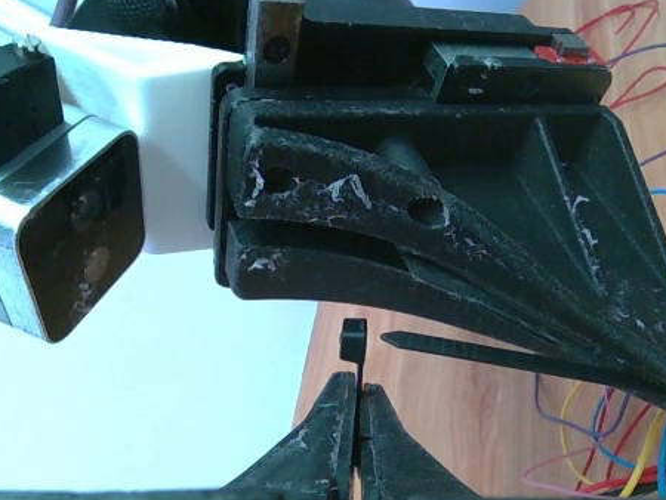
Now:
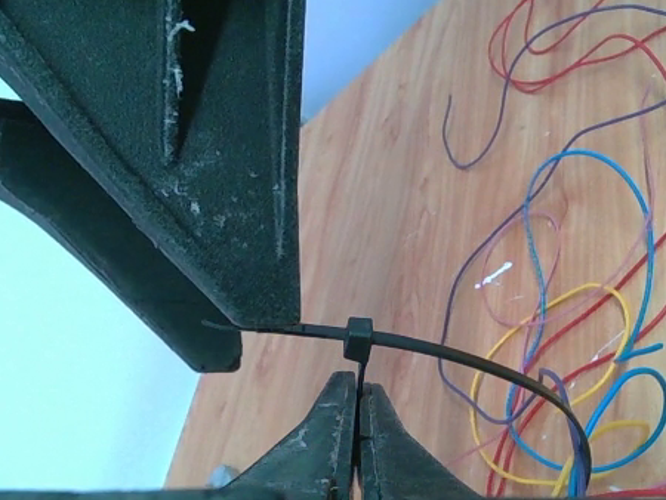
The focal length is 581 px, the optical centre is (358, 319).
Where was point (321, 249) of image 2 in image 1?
hidden
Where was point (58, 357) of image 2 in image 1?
[160, 431]
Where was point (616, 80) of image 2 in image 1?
[658, 113]
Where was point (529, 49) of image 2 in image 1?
hidden
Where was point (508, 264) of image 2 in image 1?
hidden
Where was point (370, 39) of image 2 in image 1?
hidden
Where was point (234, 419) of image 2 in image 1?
hidden
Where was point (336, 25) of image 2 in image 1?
hidden
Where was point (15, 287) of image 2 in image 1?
[118, 371]
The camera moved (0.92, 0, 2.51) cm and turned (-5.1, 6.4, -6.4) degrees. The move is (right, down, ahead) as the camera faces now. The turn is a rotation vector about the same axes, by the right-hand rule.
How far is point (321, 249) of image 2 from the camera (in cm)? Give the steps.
In image 1: hidden, so can't triangulate
Depth by eye ≈ 52.5 cm
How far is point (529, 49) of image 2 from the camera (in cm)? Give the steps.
In image 1: hidden, so can't triangulate
Depth by eye ≈ 39.4 cm
